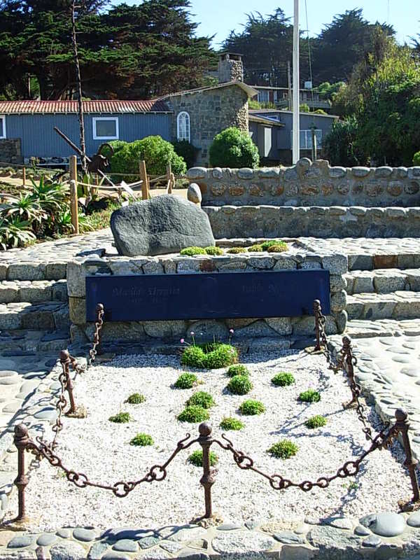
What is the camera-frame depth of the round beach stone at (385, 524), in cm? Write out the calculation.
Edge pixels: (360, 523), (406, 523)
True span across the line of sight ≈ 24.6 cm
Apparent span = 406 - 360 = 46 px
Focal length ≈ 690 px
Depth = focal length · true span / apparent span = 690 · 24.6 / 46 = 369.0 cm
